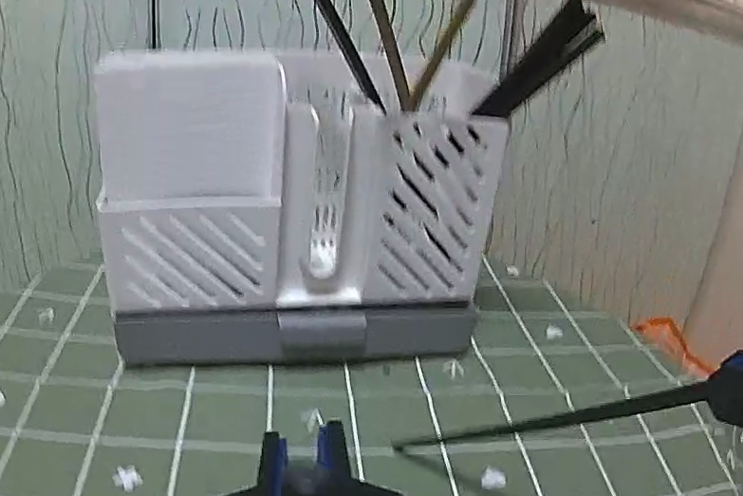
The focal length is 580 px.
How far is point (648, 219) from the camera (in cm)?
76.7
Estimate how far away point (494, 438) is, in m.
0.322
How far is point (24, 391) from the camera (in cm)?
33.1
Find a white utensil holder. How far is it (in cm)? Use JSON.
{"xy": [382, 208], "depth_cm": 33.5}
